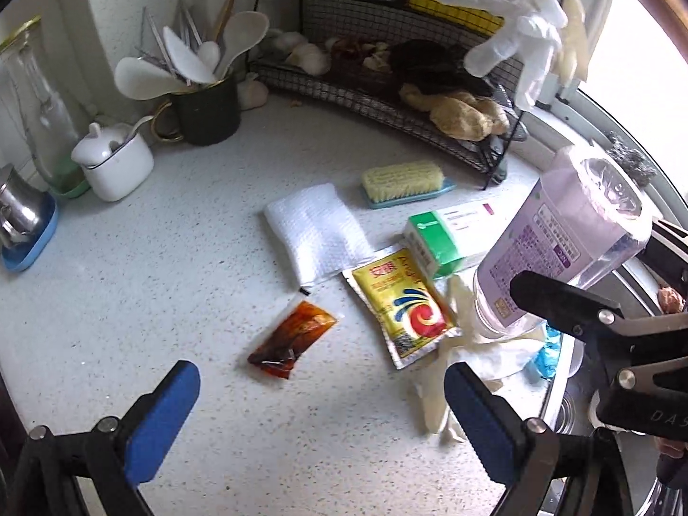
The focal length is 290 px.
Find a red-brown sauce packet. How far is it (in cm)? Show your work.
Pixel: (292, 340)
Endpoints: (264, 371), (320, 307)
Size in pixels = √((320 − 264)² + (371 − 307)²) = 85 px
Actual size ≈ 6.6 cm
Distance = focal length × actual size / size in pixels = 290 × 6.6 / 85 = 22.5 cm
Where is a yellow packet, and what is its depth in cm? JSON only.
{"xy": [403, 306], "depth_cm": 23.6}
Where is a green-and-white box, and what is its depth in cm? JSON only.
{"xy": [439, 242], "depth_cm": 24.1}
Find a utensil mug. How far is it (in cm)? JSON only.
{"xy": [206, 109], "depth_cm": 28.7}
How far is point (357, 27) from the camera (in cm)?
32.6
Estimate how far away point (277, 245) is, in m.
0.27
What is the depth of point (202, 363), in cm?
21.5
